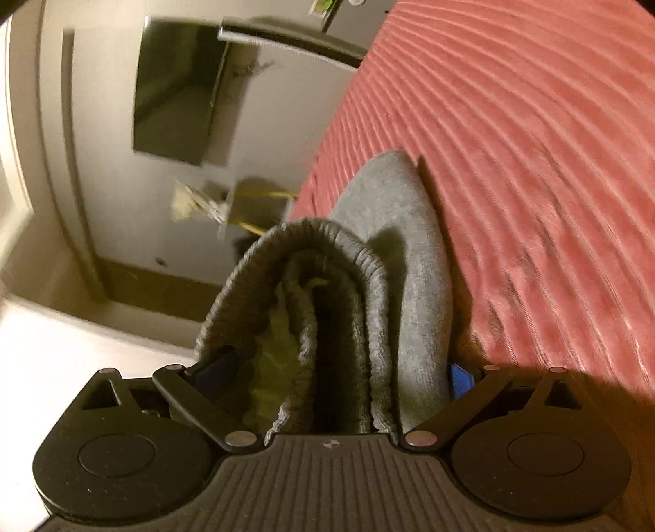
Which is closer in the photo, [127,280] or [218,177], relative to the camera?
[218,177]

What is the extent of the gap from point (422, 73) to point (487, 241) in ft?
0.544

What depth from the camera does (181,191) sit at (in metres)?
1.984

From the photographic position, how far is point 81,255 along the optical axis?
8.724 feet

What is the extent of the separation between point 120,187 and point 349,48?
6.875ft

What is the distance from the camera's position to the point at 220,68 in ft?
4.532

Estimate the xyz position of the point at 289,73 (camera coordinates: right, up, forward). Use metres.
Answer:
(-0.268, 1.244, 1.523)

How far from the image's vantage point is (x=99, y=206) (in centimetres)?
216.6

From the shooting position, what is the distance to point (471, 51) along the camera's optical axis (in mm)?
140

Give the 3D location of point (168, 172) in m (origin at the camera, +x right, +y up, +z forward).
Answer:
(-1.270, 0.831, 2.009)

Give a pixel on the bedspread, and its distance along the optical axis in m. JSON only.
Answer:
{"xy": [532, 163], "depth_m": 0.101}

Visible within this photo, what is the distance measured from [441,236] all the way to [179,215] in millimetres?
2316

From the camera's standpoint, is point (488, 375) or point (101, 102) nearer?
point (488, 375)

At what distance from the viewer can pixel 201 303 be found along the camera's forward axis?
3.404 meters

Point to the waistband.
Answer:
(327, 295)

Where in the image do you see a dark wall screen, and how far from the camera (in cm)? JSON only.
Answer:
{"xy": [179, 90], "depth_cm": 145.2}

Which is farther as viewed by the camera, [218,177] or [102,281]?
[102,281]

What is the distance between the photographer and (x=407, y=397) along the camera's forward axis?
12.2cm

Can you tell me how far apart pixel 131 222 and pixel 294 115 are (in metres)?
1.822

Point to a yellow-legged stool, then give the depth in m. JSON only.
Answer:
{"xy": [262, 192], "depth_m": 2.221}

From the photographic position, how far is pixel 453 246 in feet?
0.529
